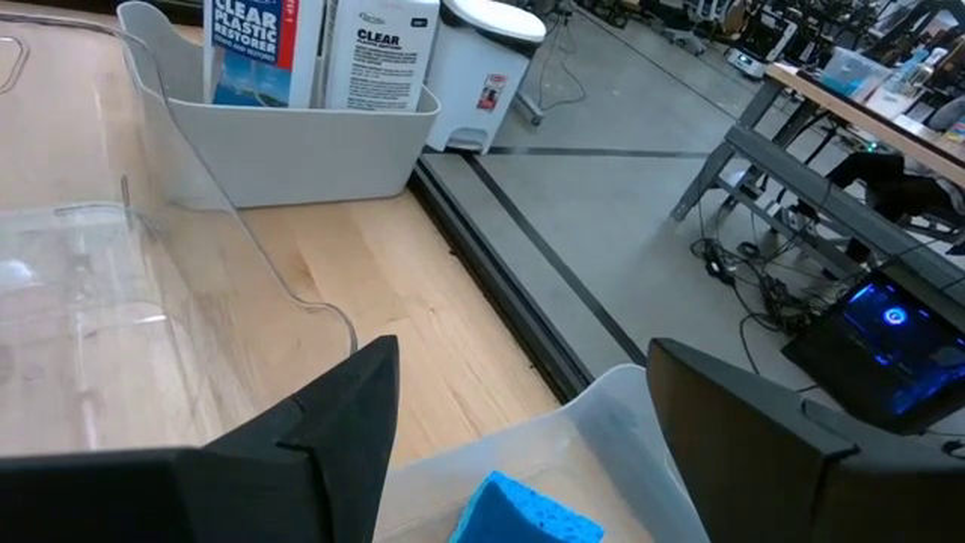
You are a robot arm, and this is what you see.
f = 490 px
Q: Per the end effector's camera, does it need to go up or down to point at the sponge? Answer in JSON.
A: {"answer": "down"}
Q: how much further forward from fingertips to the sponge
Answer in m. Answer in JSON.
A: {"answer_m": 0.061}
